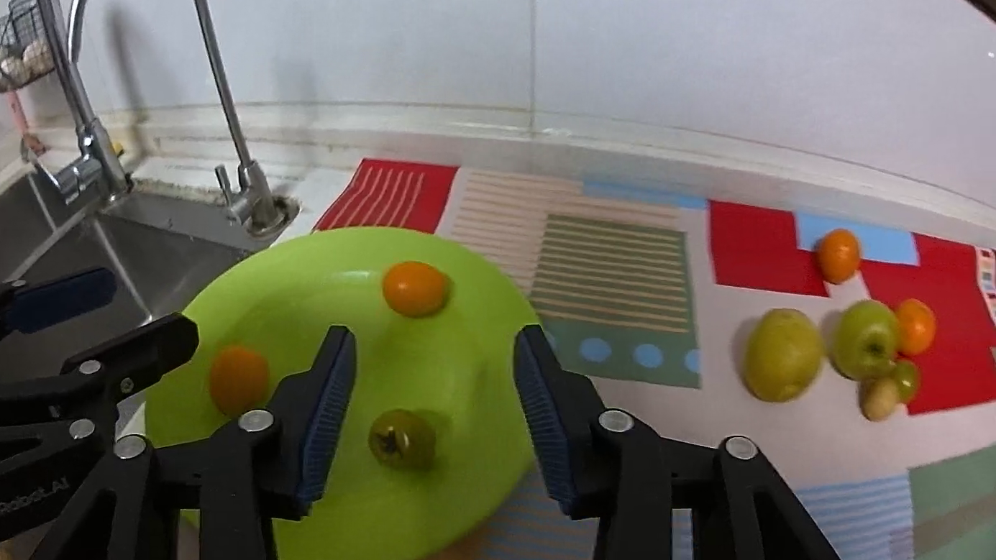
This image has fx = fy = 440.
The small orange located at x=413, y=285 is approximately 4 centimetres in width.
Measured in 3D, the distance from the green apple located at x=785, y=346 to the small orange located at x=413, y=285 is 21 centimetres.
